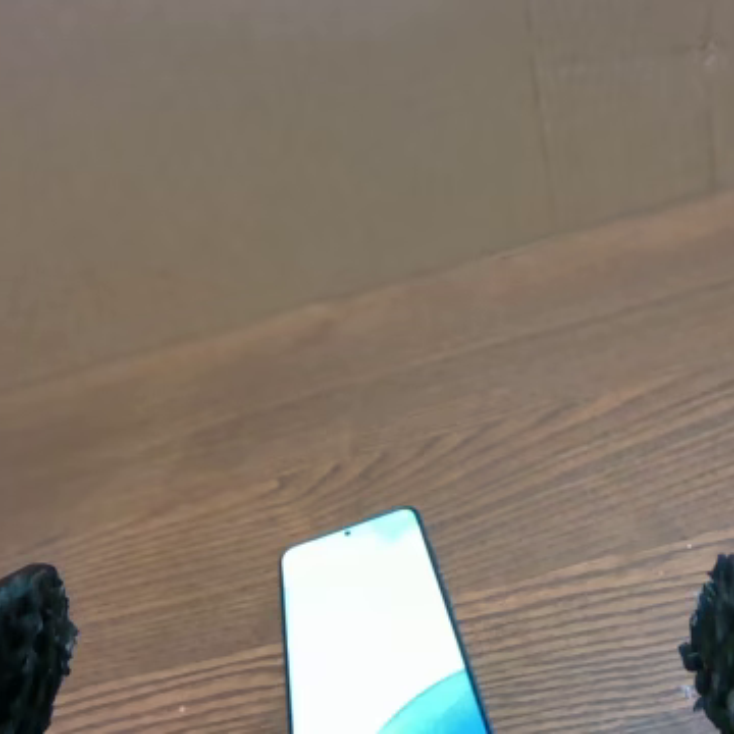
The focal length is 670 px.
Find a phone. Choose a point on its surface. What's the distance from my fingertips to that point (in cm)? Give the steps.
Where the fingertips would meet: pixel (386, 602), depth ≈ 9.5 cm
Phone: pixel (380, 673), depth ≈ 26.6 cm
Ahead = object depth - fingertip depth = 26.6 - 9.5 = 17.1 cm
Right of the fingertips ≈ -0.4 cm
Down from the fingertips ≈ 9.0 cm
Distance = √(ahead² + right² + down²) = √(17.1² + (-0.4)² + 9.0²) = 19.3 cm
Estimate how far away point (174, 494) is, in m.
0.43
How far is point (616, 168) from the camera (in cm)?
58.7
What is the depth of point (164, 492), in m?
0.43
